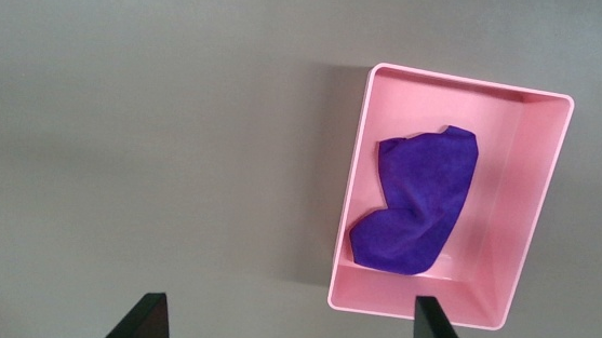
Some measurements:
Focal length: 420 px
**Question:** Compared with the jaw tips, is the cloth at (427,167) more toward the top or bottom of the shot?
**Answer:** top

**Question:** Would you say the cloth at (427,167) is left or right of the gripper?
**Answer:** right

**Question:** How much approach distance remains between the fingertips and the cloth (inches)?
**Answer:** 16.1

